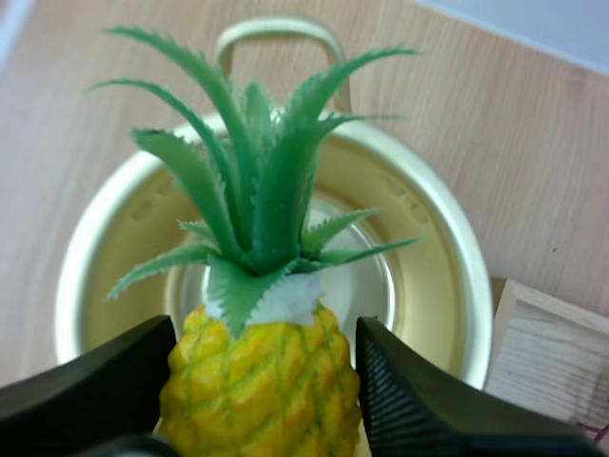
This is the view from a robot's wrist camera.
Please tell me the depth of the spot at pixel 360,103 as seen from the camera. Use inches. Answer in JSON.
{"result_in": 8.8}
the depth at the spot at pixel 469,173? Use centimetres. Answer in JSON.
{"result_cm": 22.0}
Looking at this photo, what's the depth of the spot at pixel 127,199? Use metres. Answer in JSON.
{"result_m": 0.143}
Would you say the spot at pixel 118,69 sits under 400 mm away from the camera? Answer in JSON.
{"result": true}
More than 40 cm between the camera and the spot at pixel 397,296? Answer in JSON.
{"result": false}
